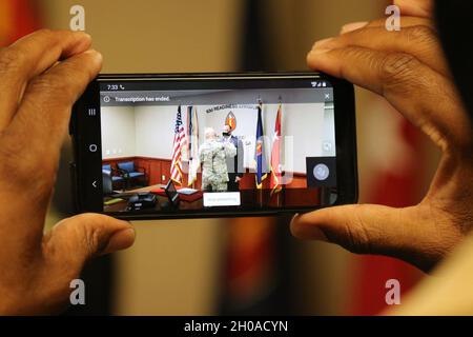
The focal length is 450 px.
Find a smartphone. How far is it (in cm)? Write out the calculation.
Position in the image: (212, 144)
Opposite edges: (74, 149), (355, 140)
Size in the image = √((355 − 74)² + (149 − 140)²) = 281 px
Actual size ≈ 15.6 cm
Depth = focal length × actual size ÷ size in the image = 450 × 15.6 ÷ 281 = 25.0 cm
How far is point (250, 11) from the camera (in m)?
0.297
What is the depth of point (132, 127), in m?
0.241
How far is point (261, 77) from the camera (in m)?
0.248
